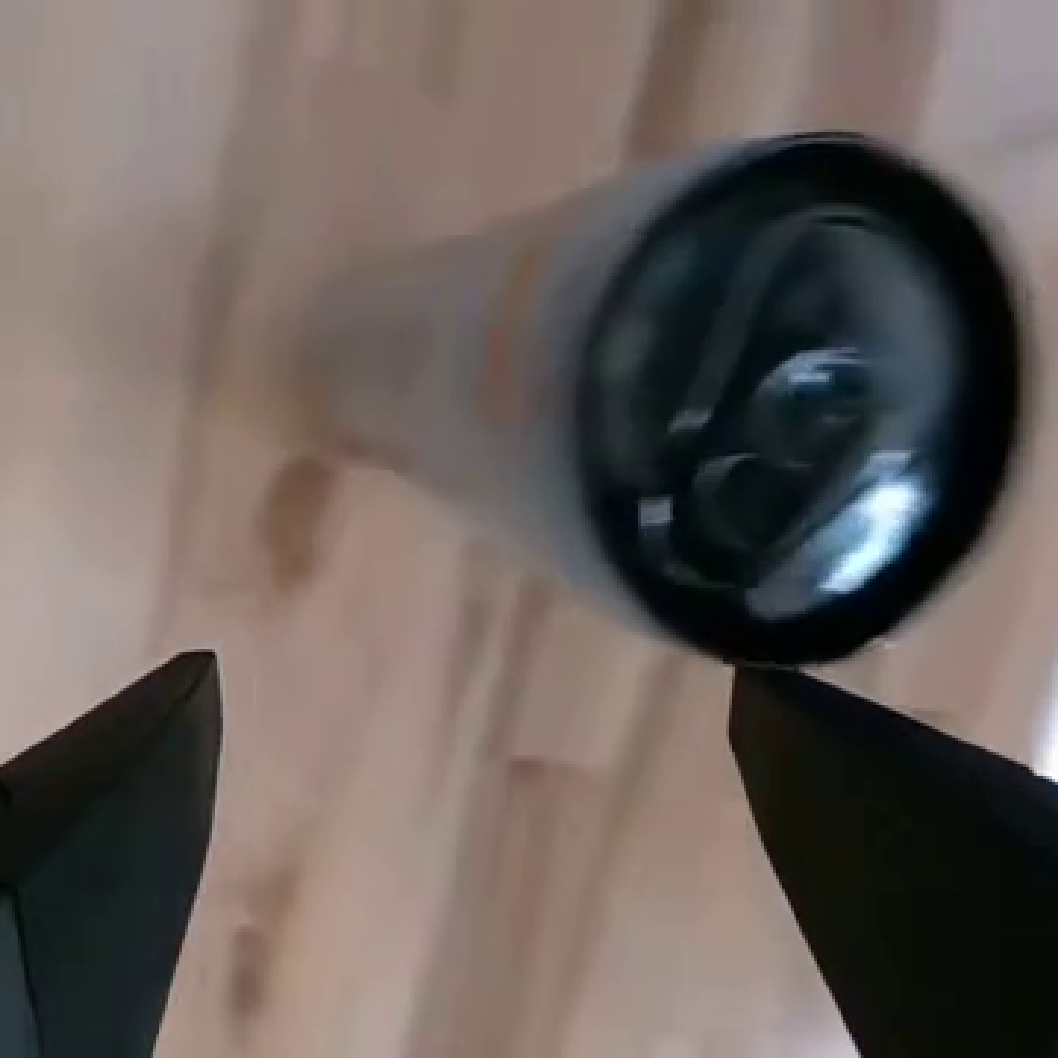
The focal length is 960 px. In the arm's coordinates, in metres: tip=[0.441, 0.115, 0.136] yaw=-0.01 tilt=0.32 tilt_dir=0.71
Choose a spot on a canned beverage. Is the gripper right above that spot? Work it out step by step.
Canned beverage: at (683, 371)
Going straight down, the gripper lands at: (318, 519)
Offset right in the picture ≈ 0.014 m
Offset up in the picture ≈ 0.036 m
Picture right, in the arm's axes = (cos(yaw), sin(yaw)) = (cos(-0.01), sin(-0.01)) = (1.000, -0.010)
Picture up, in the arm's axes = (-sin(yaw), cos(yaw)) = (0.010, 1.000)
Move = offset right · picture right + offset up · picture up = 0.014 · (1.000, -0.010) + 0.036 · (0.010, 1.000) = (0.014, 0.036) m
Goal = tip + move = (0.441, 0.115) + (0.014, 0.036) = (0.455, 0.151) m
Distance to move = √(0.014² + 0.036²) = 0.039 m
Lined up (within 0.02 m)? 0.039 ≥ 0.02, so no
